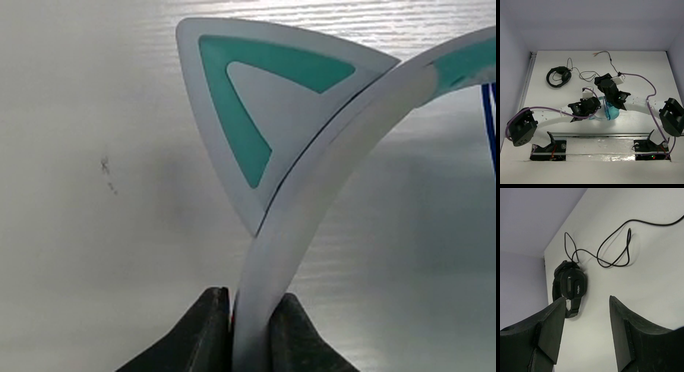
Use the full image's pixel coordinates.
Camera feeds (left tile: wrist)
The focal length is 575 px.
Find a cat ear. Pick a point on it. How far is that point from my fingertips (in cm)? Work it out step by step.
Where the fingertips would meet: pixel (250, 302), depth: about 14.9 cm
Cat ear: pixel (262, 100), depth: about 13.0 cm
Forward = object depth - fingertip depth = 13.0 - 14.9 = -1.9 cm
Right of the fingertips: about 0.3 cm
Down from the fingertips: about -4.8 cm
Distance = sqrt(forward^2 + right^2 + down^2) = sqrt((-1.9)^2 + 0.3^2 + (-4.8)^2) = 5.2 cm
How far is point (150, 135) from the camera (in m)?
0.201
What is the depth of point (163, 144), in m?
0.202
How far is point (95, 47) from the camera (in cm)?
19.6
